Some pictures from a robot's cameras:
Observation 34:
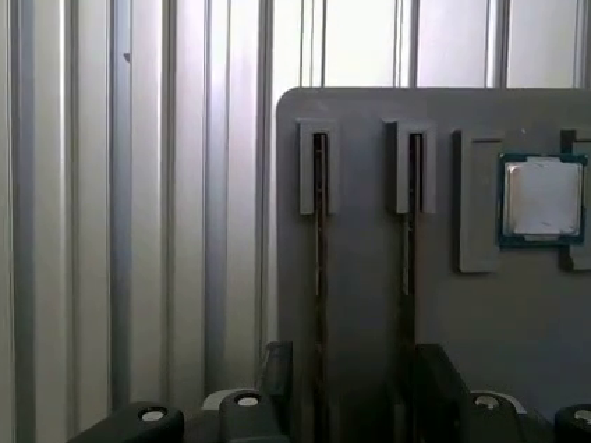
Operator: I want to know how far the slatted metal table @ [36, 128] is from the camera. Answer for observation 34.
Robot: The slatted metal table @ [36, 128] has a depth from the camera of 228 mm.
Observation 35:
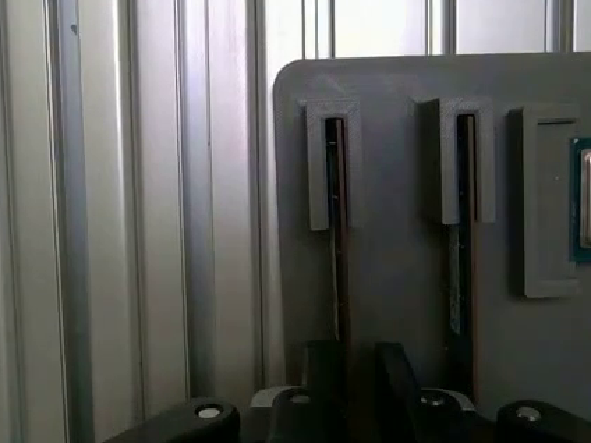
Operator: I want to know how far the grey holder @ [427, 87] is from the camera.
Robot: The camera is separated from the grey holder @ [427, 87] by 166 mm.
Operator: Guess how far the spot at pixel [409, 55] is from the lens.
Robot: In camera coordinates, the spot at pixel [409, 55] has a depth of 170 mm.
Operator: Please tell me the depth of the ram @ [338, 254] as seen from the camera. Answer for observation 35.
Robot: The ram @ [338, 254] has a depth from the camera of 163 mm.
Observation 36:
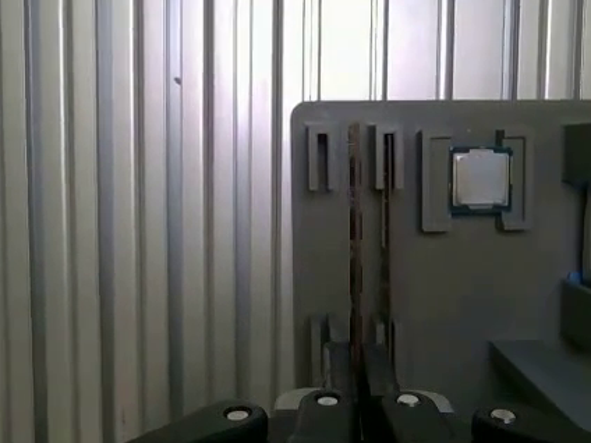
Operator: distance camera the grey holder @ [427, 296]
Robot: The estimated depth of the grey holder @ [427, 296] from the camera is 323 mm.
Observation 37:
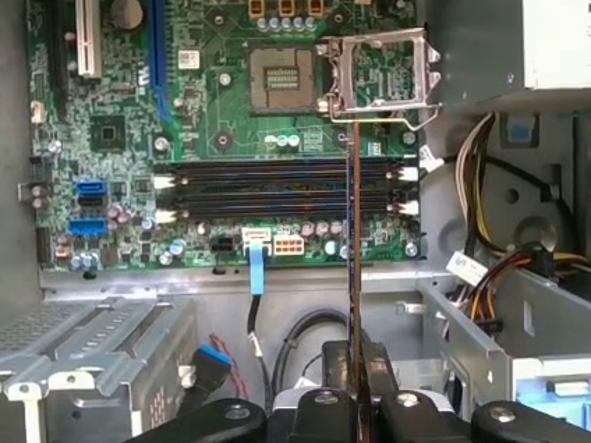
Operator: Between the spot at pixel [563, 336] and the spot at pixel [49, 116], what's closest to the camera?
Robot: Comparing how far the spot at pixel [563, 336] and the spot at pixel [49, 116] are from the camera, the nearer is the spot at pixel [563, 336].
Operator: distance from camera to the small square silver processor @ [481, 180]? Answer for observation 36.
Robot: Seen from the camera, the small square silver processor @ [481, 180] lies at a depth of 303 mm.
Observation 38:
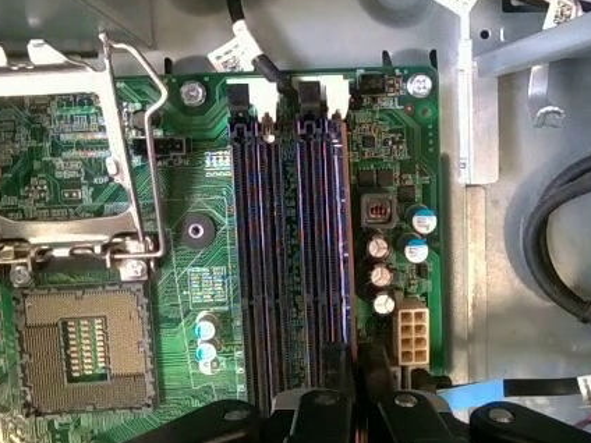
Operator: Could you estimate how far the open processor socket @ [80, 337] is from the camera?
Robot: The open processor socket @ [80, 337] has a depth from the camera of 183 mm.
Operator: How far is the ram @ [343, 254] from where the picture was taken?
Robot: The ram @ [343, 254] lies at roughly 169 mm from the camera.
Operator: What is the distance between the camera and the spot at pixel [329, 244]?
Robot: The camera depth at the spot at pixel [329, 244] is 169 mm.
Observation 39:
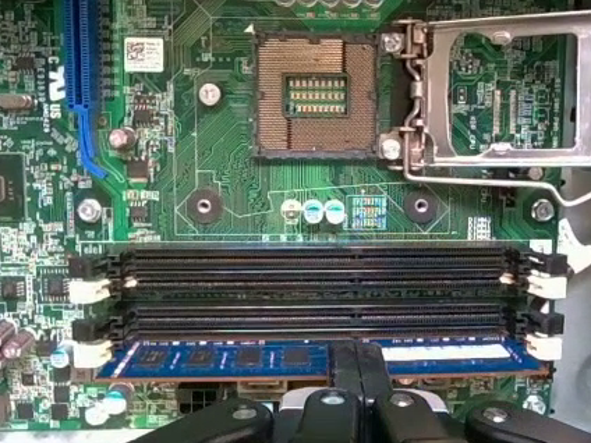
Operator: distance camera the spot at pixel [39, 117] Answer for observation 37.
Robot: The range from the camera to the spot at pixel [39, 117] is 343 mm.
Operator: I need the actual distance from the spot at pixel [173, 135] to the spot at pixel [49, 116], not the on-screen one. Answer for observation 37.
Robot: A straight line from the spot at pixel [173, 135] to the spot at pixel [49, 116] would be 78 mm long.
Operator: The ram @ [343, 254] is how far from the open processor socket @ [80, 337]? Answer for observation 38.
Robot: Between the open processor socket @ [80, 337] and the ram @ [343, 254], the distance is 90 mm.
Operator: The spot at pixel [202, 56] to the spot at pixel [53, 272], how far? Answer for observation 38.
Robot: The spot at pixel [202, 56] and the spot at pixel [53, 272] sit about 84 mm from each other.
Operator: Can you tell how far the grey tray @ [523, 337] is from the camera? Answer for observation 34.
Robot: The camera depth at the grey tray @ [523, 337] is 234 mm.
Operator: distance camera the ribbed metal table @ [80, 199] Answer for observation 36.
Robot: The distance between the lens and the ribbed metal table @ [80, 199] is 319 mm.
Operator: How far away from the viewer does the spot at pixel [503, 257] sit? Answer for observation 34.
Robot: The camera sees the spot at pixel [503, 257] at a depth of 229 mm.
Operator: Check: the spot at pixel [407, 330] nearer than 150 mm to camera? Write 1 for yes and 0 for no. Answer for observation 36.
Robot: 0
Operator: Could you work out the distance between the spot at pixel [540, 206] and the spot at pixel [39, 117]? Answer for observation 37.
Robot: The distance of the spot at pixel [540, 206] from the spot at pixel [39, 117] is about 329 mm.
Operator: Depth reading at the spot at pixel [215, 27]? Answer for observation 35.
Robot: The camera sees the spot at pixel [215, 27] at a depth of 170 mm.
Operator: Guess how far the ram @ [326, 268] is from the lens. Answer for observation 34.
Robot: From the look of it, the ram @ [326, 268] is 227 mm from the camera.
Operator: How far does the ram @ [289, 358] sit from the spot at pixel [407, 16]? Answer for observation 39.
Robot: The straight-line distance between the spot at pixel [407, 16] and the ram @ [289, 358] is 120 mm.
